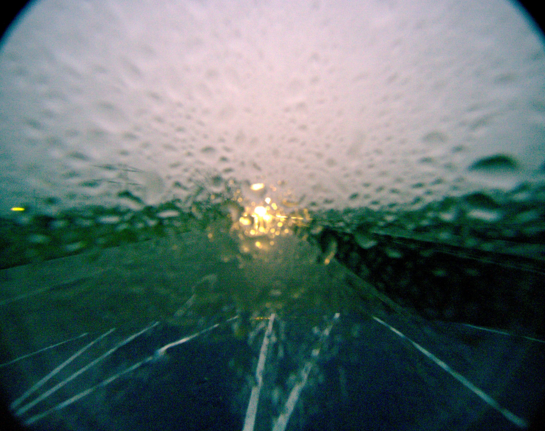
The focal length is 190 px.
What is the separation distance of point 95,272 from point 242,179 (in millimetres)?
57019

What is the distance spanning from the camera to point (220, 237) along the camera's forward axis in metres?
15.6

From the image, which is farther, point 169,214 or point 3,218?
point 169,214

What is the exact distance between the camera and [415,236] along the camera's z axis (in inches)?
177

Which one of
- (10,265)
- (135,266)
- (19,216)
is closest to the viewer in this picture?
(135,266)

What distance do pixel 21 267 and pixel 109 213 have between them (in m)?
63.4

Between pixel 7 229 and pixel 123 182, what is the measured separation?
82.6 feet

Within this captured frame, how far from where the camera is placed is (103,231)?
3541cm

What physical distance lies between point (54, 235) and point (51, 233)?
3.90 metres

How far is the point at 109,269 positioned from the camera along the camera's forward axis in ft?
21.9

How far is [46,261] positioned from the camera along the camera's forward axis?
8567mm

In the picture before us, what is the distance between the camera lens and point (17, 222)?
41.1 meters

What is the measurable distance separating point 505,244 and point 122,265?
10.2m

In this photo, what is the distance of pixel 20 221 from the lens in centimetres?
4158

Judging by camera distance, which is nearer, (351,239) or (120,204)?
(351,239)

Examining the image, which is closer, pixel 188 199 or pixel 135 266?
pixel 135 266

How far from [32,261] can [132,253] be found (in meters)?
3.75

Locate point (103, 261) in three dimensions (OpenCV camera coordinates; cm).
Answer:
(-716, 185, 805)

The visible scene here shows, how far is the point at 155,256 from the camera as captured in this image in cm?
880

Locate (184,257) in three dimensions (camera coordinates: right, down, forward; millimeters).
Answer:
(-3875, 1707, 8310)

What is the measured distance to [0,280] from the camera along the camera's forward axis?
6003 millimetres

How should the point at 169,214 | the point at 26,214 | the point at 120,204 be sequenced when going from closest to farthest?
the point at 26,214 → the point at 120,204 → the point at 169,214

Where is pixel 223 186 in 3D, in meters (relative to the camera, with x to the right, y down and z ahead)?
(-15.29, -9.59, 58.68)
